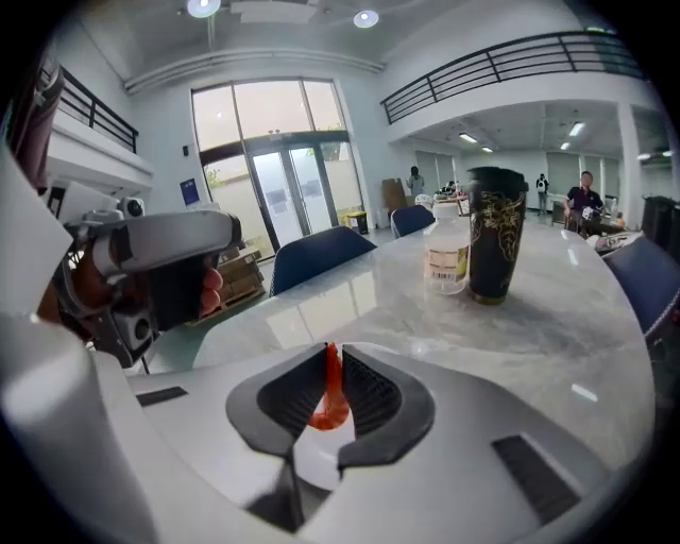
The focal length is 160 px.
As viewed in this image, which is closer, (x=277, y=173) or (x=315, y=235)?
(x=315, y=235)

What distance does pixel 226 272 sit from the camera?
71.03 inches

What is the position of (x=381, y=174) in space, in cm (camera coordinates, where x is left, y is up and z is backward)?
(-111.6, 236.4, -365.5)

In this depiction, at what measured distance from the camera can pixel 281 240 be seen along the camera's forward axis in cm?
347.8

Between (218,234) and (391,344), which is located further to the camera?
(391,344)

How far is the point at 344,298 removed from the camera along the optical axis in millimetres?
309

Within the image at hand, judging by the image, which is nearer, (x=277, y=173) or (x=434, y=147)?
(x=277, y=173)

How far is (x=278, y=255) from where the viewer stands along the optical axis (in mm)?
434

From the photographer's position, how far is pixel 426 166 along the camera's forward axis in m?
4.139

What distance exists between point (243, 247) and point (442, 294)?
120.19 inches

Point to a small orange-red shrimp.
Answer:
[329, 395]

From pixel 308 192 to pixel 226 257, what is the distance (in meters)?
2.359

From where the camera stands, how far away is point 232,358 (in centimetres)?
21.3

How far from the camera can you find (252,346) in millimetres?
233

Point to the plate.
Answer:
(315, 463)

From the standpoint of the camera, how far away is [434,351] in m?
0.156

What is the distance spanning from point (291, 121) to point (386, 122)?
2.443m

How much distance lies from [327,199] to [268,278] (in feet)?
7.554

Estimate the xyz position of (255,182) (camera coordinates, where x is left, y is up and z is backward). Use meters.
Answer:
(1.706, 1.767, -2.859)
